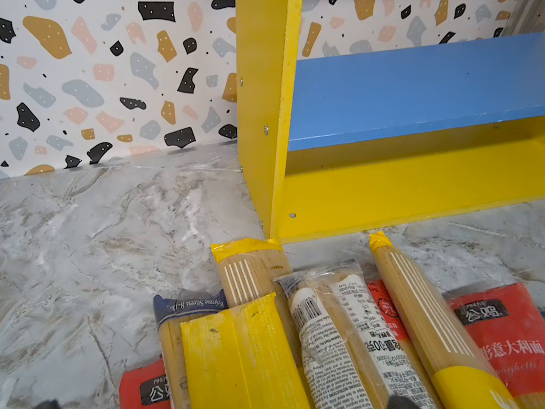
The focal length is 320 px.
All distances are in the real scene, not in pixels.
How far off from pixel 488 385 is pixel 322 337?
0.120 metres

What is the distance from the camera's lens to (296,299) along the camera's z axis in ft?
0.947

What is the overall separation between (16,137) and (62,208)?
161 millimetres

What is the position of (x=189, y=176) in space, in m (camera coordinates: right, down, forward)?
(-0.141, -0.040, 0.525)

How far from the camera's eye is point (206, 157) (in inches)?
22.52

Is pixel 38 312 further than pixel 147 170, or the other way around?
pixel 147 170

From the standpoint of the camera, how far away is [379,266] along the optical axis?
34.4 centimetres

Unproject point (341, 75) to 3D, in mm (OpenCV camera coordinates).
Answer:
(86, -155, 457)

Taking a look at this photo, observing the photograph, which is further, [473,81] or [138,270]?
[473,81]

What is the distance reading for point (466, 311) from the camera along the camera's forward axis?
34.3cm

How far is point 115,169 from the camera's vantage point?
52.9cm

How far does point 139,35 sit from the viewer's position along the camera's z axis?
0.495 m

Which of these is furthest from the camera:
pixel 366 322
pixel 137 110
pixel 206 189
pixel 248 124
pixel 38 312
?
pixel 137 110

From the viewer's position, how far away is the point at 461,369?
254mm

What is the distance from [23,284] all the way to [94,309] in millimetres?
104

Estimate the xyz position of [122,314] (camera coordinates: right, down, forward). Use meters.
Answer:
(-0.170, 0.117, 0.335)

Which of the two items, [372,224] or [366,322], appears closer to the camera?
[366,322]

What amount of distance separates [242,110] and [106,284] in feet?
0.947

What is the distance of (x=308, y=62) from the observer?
1.602ft

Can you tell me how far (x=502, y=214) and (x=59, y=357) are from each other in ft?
1.939

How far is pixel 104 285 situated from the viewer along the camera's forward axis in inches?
14.19

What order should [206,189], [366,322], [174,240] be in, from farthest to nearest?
[206,189] > [174,240] > [366,322]

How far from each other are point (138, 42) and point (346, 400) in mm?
524
